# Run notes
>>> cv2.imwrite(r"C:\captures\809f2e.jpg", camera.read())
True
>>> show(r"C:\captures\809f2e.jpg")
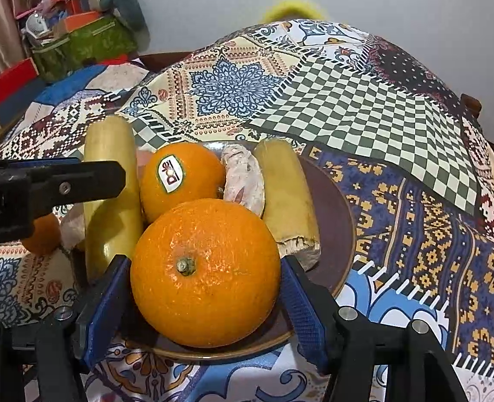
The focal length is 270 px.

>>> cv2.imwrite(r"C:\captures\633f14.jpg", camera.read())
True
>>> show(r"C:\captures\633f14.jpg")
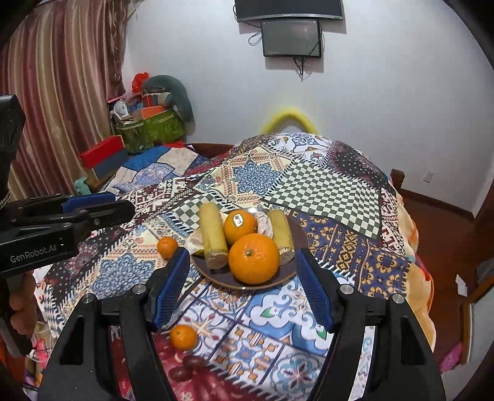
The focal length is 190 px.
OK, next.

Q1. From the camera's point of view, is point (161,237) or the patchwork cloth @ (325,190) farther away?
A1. the patchwork cloth @ (325,190)

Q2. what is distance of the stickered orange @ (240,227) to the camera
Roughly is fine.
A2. 275 mm

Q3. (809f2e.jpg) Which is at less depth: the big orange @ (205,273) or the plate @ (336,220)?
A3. the big orange

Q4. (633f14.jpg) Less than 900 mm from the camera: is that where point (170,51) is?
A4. no

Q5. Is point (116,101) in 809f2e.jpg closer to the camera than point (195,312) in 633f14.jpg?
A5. no

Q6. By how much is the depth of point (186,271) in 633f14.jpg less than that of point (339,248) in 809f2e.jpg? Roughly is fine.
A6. 47 mm

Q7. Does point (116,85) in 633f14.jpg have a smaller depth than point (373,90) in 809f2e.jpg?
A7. no

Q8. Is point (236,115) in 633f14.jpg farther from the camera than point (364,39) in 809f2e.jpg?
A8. yes

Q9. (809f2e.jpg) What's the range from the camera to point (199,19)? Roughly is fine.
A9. 1188 mm

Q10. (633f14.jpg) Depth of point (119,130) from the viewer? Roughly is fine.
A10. 1470 mm

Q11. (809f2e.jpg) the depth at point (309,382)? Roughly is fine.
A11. 109 mm

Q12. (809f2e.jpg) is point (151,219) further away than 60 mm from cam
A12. yes

